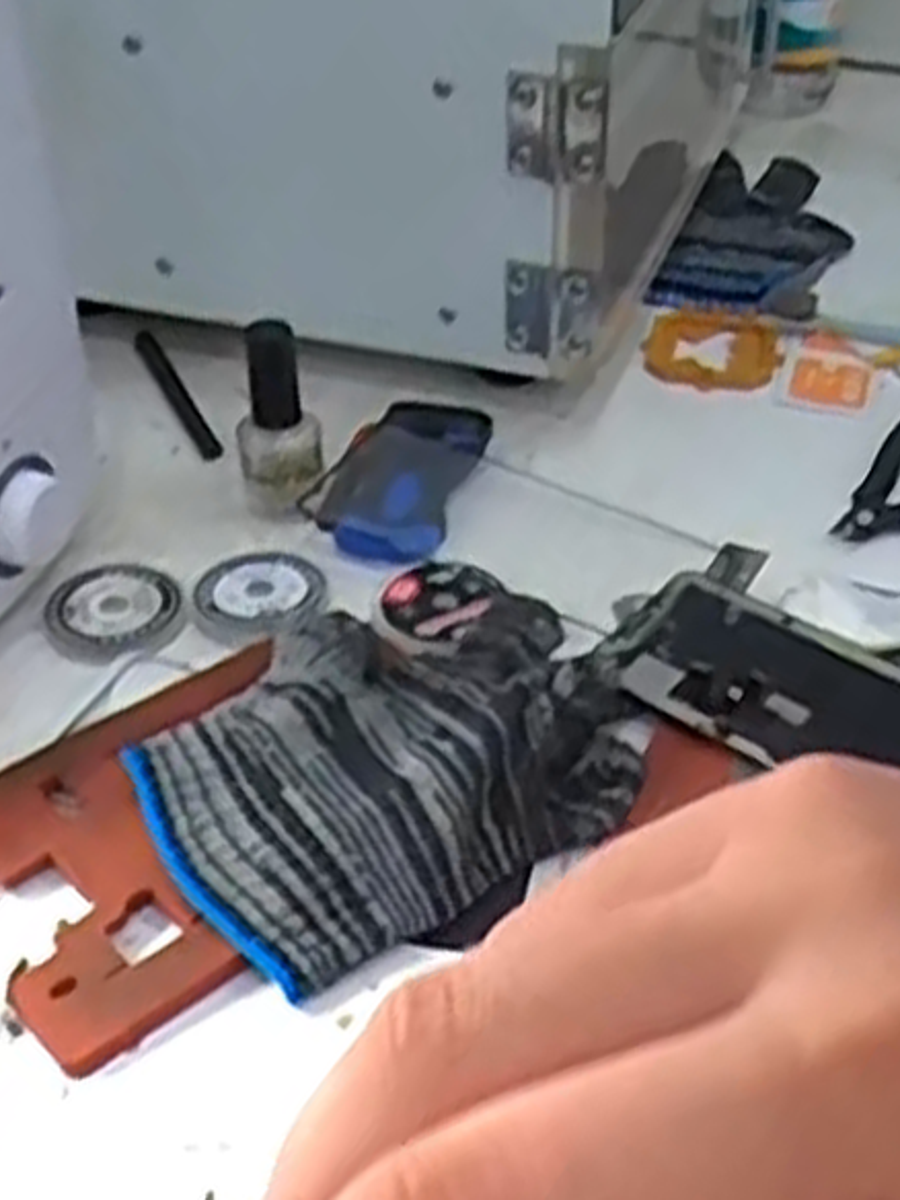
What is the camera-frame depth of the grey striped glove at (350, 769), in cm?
50.2
